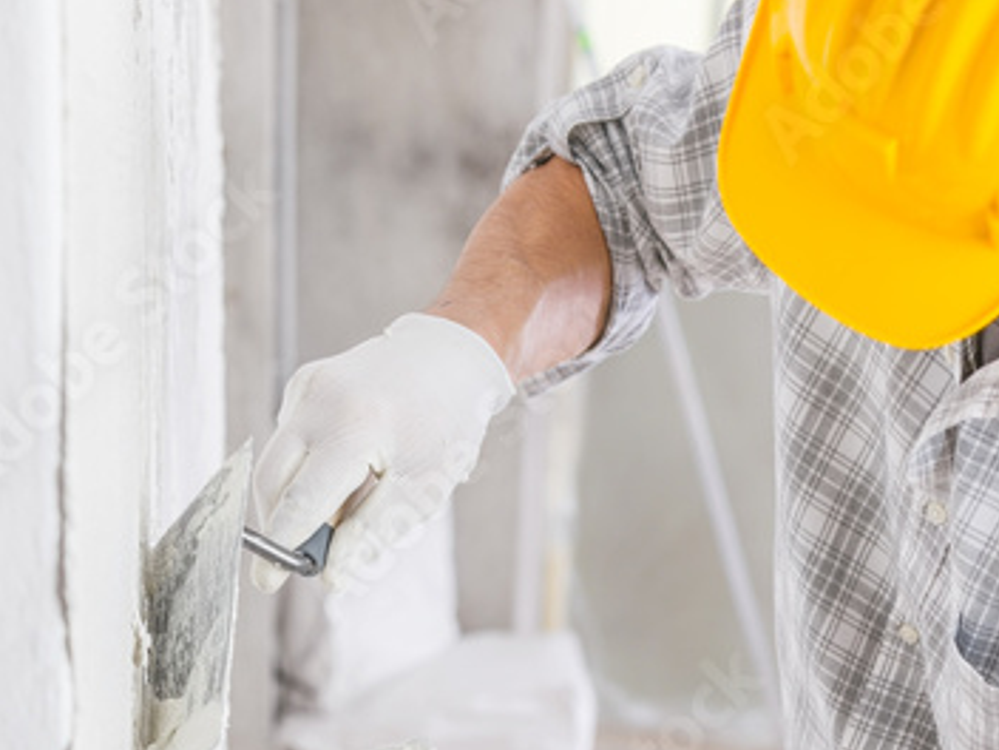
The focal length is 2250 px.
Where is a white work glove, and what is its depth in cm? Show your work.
Position in the image: (376, 436)
Endpoints: (254, 580), (475, 333)
Size in pixels = √((475 − 254)² + (580 − 333)²) = 331 px
Physical size ≈ 17.1 cm
Distance = focal length × physical size / size in pixels = 2250 × 17.1 / 331 = 116.2 cm
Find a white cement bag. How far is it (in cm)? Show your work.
Position in the image: (469, 711)
Endpoints: (279, 734), (594, 700)
Size in pixels = √((594 − 279)² + (734 − 700)²) = 317 px
Physical size ≈ 33.4 cm
Distance = focal length × physical size / size in pixels = 2250 × 33.4 / 317 = 237.1 cm
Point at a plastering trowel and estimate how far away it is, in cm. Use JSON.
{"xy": [200, 629], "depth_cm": 97.6}
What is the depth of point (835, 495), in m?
1.321
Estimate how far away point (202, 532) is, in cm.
98.2
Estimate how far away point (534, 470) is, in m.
2.611
